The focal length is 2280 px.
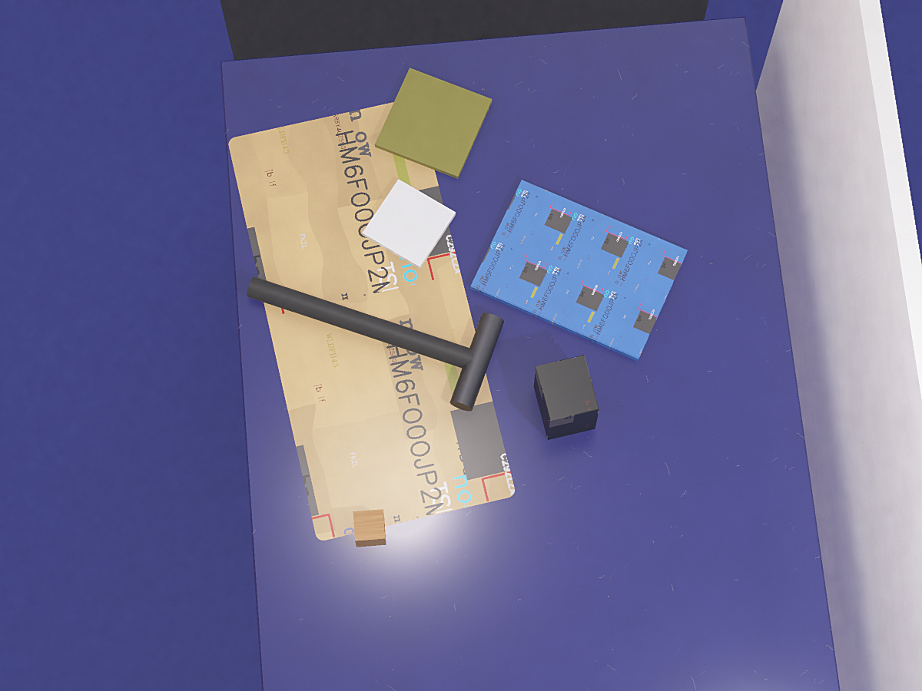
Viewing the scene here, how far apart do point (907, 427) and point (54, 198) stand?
1718mm

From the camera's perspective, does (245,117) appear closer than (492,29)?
Yes

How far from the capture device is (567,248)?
8.567 feet

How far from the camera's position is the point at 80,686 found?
3.32m

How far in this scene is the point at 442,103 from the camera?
2667 mm

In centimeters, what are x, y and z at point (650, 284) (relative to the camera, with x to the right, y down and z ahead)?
(21.6, -7.0, 259.8)

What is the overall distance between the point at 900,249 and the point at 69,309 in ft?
5.39

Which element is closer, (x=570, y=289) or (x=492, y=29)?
(x=570, y=289)

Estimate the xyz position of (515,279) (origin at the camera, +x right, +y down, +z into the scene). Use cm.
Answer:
(6.2, -7.5, 260.0)

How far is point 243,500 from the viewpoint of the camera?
3397 mm

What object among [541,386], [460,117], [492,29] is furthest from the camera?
[492,29]

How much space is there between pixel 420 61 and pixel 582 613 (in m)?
0.68

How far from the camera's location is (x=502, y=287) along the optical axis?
2598 mm

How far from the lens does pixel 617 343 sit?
2.58 m

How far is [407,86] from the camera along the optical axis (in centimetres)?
267.4

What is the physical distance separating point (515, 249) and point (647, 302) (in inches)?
6.39

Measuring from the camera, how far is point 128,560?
11.057ft
